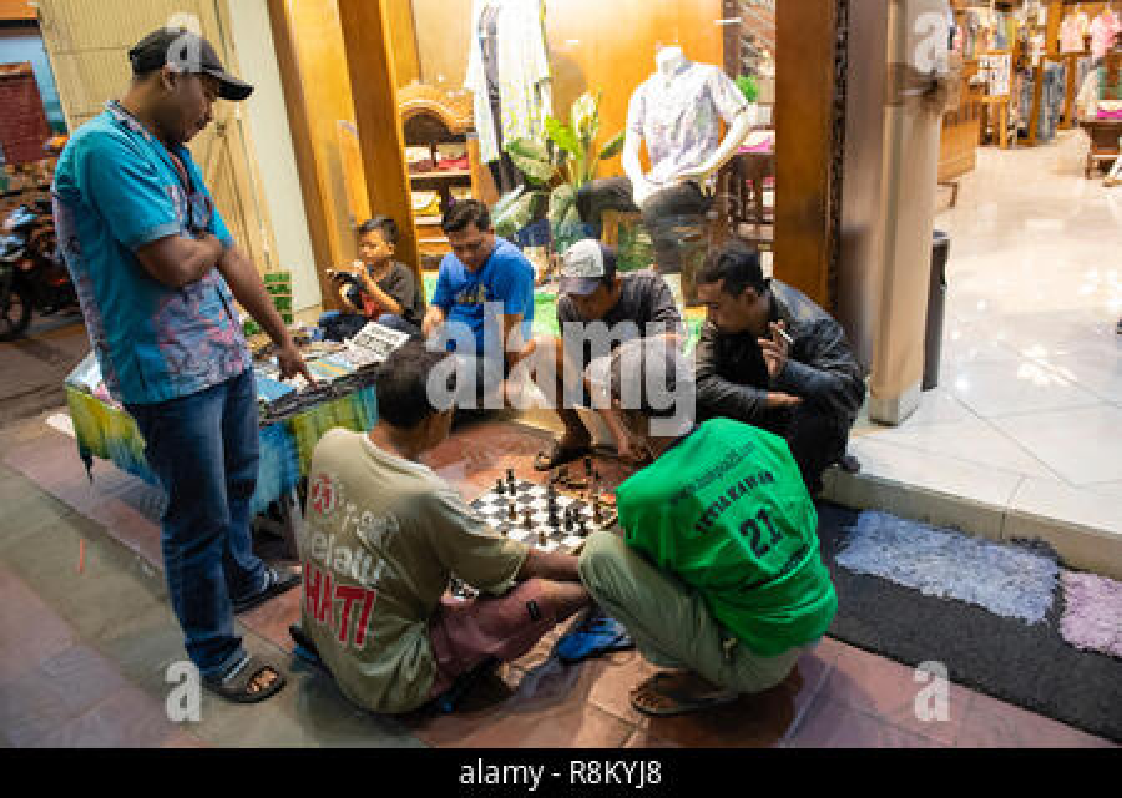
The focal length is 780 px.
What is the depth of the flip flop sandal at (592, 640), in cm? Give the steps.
Edge pixels: (552, 653), (627, 633)
True size: about 24.0 cm
Apparent size = sqrt((627 - 552)^2 + (653 - 633)^2) = 78 px
Distance from the camera = focal length * true size / apparent size = 780 * 24.0 / 78 = 240.0 cm
